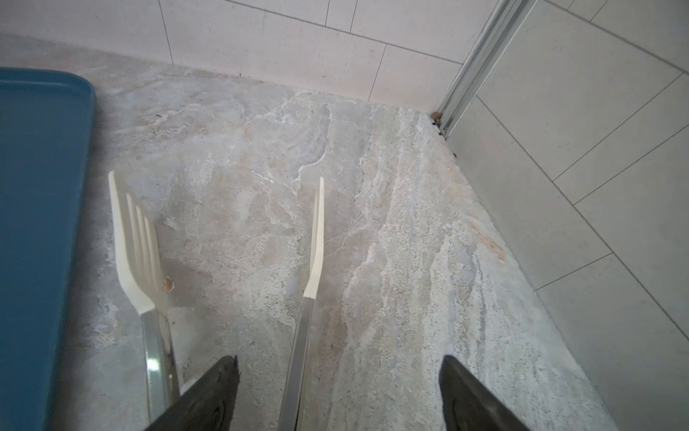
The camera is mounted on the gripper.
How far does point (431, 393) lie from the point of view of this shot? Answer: 0.173 meters
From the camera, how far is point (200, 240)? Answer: 0.195 meters
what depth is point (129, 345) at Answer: 0.147 meters
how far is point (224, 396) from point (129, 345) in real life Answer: 0.108 meters
